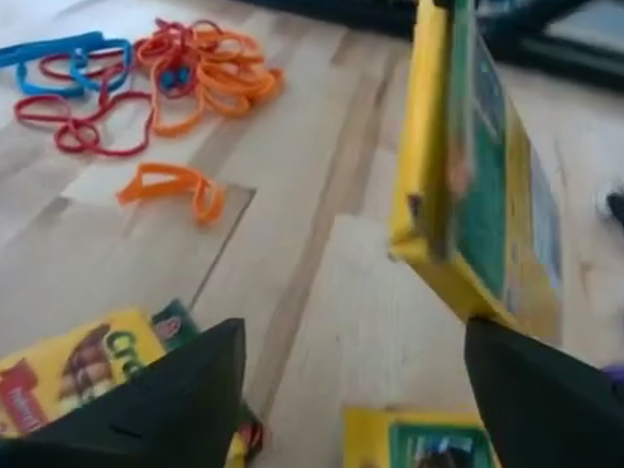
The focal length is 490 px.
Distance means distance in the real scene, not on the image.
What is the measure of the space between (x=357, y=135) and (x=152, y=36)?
157mm

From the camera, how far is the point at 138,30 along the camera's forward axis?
392 mm

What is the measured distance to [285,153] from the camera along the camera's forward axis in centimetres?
29.1

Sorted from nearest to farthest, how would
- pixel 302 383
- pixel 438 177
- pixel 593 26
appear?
pixel 438 177
pixel 302 383
pixel 593 26

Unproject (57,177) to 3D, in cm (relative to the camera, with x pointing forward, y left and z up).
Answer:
(24.5, 12.8, 2.8)

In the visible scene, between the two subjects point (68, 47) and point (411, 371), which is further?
point (68, 47)

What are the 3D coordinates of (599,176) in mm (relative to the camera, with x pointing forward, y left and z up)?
(329, -196, 39)

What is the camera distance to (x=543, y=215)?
0.15 meters

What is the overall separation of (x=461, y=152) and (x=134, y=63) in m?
0.30

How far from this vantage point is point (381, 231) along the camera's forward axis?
9.88 inches

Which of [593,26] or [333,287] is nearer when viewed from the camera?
[333,287]

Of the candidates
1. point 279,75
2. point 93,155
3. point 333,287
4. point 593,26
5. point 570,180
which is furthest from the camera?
point 593,26

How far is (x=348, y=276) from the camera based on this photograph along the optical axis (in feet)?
0.73

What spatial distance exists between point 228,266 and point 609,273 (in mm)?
198

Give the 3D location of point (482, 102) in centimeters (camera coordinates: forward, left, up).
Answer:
(11.6, -4.0, 3.1)

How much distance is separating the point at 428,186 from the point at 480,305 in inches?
1.16

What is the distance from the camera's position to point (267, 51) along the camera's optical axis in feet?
1.30

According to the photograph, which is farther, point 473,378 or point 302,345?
point 302,345

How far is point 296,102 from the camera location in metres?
0.34

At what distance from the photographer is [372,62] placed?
1.361 feet

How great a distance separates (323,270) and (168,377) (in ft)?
0.50

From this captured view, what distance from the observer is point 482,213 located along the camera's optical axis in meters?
0.10

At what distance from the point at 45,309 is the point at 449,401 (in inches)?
6.26
